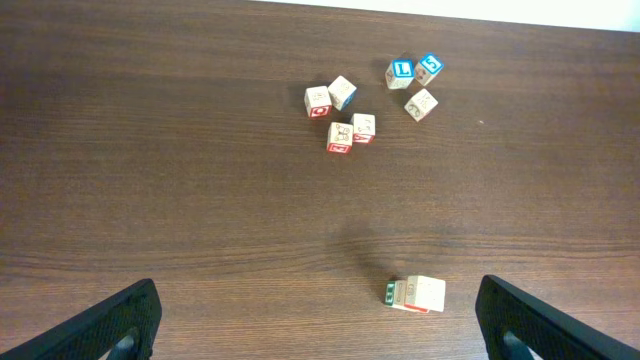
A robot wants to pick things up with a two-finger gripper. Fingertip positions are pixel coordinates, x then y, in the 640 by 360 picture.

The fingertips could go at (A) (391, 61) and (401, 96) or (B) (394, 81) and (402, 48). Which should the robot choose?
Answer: A

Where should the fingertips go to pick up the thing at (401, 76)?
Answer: [[392, 59], [405, 98]]

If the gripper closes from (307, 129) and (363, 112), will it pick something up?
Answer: No

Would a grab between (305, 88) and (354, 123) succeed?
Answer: No

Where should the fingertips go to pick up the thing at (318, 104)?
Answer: [[323, 82], [334, 120]]

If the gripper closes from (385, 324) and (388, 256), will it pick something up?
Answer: No

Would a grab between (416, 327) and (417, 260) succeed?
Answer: Yes

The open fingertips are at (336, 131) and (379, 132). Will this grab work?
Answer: No

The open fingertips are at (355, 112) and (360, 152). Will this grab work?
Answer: Yes

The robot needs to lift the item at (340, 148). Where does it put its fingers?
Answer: [[339, 120], [357, 152]]

